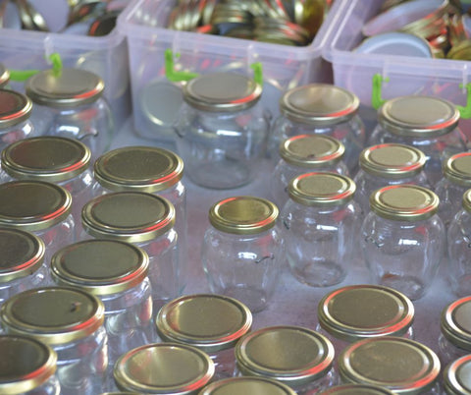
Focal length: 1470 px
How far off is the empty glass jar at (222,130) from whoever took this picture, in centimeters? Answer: 159.5 centimeters
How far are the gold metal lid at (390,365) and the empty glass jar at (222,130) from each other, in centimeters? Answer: 48.7 centimeters
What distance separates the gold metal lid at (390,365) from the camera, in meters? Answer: 1.177 meters
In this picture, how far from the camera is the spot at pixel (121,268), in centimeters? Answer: 123.6 centimeters
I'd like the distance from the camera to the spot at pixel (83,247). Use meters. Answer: 1.262 meters
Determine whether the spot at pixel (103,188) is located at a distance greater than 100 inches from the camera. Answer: no
